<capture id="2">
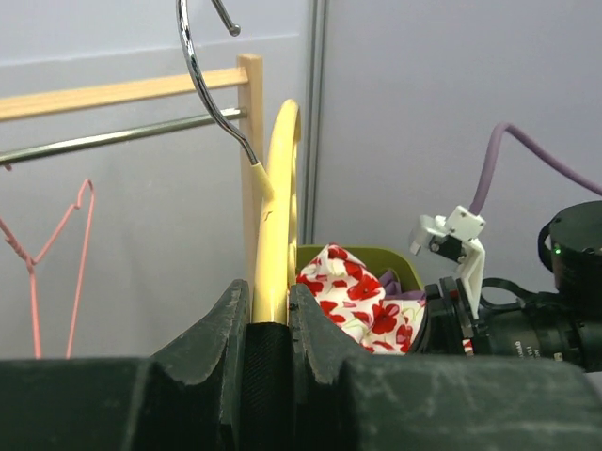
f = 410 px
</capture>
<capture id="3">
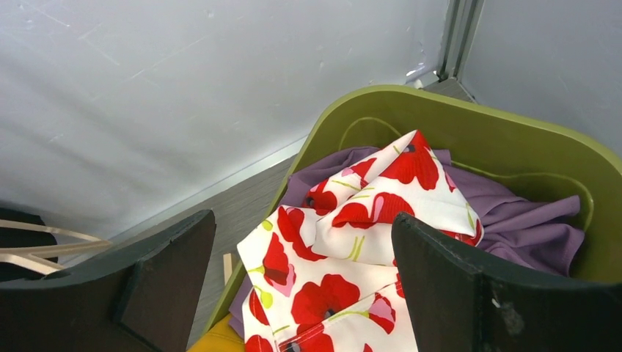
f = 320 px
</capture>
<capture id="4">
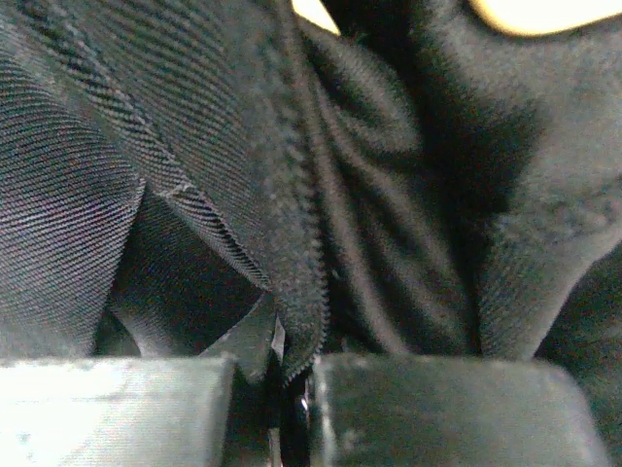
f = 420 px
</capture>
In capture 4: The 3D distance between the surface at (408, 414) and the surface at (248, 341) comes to 61 mm.
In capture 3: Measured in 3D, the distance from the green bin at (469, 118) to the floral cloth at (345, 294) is 201 mm.
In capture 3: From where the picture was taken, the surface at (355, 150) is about 387 mm away.
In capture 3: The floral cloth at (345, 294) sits 249 mm from the camera.
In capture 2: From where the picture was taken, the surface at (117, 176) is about 598 mm away.
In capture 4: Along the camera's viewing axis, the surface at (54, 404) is 31 mm out.
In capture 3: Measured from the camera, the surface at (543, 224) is 294 mm away.
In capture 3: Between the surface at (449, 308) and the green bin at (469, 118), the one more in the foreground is the surface at (449, 308).
